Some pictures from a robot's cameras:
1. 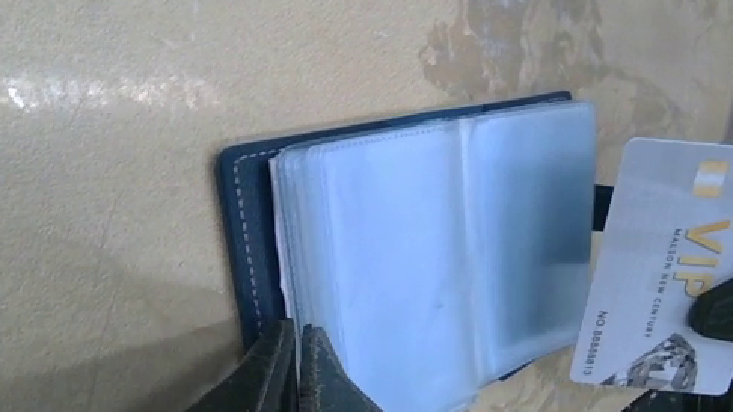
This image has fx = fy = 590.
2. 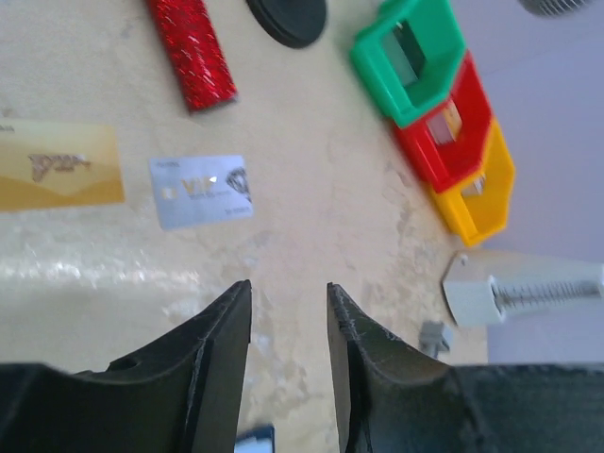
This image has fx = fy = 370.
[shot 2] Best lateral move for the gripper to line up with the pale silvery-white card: left.
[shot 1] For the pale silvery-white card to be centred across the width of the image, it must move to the left.
